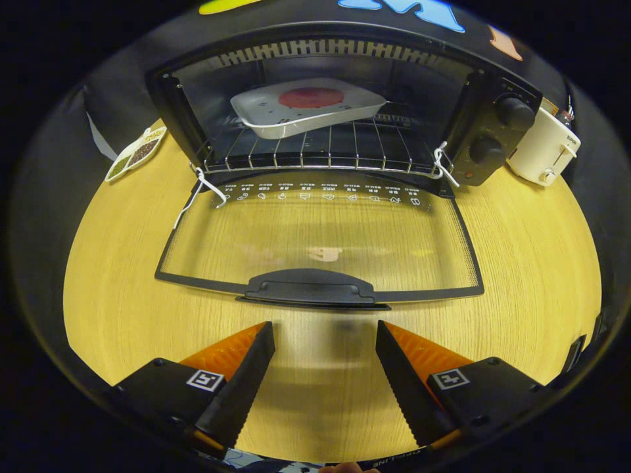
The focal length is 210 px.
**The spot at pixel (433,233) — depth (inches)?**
7.3 inches

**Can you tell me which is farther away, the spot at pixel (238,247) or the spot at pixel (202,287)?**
the spot at pixel (238,247)

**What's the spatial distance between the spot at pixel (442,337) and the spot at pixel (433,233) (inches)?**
4.5 inches

